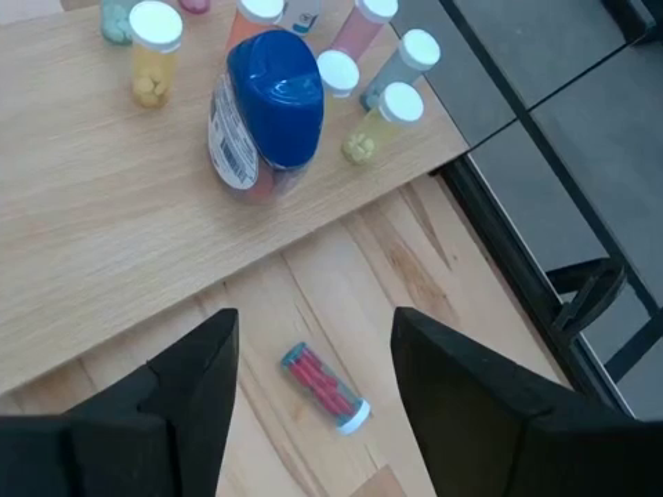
**Question:** To tow the wide white cap at pixel column 148, row 26 closer to the centre of the photo, which side of it should the rope be tied to, right or left?
**Answer:** right

**Question:** Reading across the image the way English is read, which one comes later, the wide white cap at pixel column 148, row 26 or the slim vial at pixel column 347, row 407?
**Answer:** the slim vial

**Question:** If y increases upward from the bottom of the image, is the y of the wide white cap at pixel column 148, row 26 minus the y of the slim vial at pixel column 347, row 407 positive or negative?
**Answer:** positive

